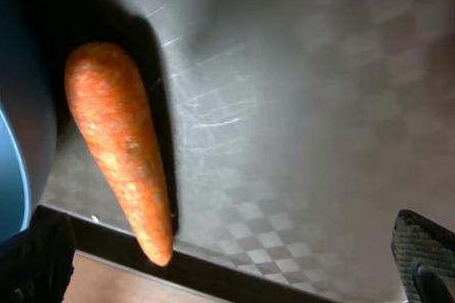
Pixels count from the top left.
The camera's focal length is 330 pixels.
### Is the carrot more than 38 mm in width? True or false?
false

### At what distance from the camera does the carrot appear? Measure in millimeters. A rough figure will do.
114 mm.

